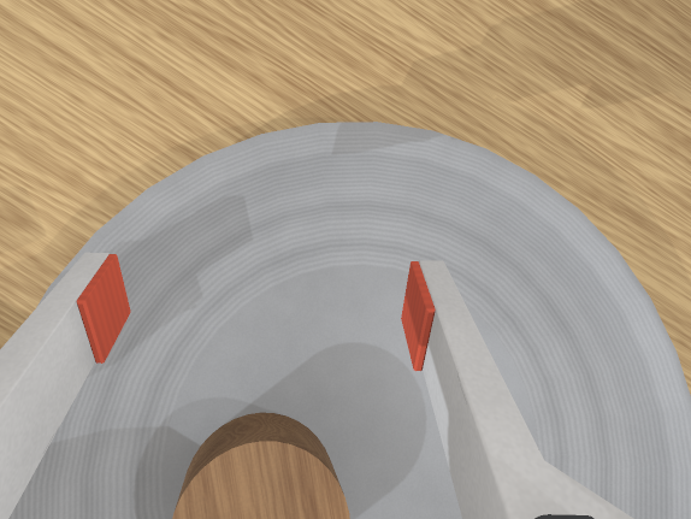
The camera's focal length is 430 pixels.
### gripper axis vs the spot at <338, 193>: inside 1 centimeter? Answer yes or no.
no

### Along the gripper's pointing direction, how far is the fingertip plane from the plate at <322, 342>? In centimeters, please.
5 centimeters

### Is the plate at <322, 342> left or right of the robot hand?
right

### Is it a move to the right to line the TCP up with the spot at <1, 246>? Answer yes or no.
no

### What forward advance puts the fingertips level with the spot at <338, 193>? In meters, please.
0.07 meters

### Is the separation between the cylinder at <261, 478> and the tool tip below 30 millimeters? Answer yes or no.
no

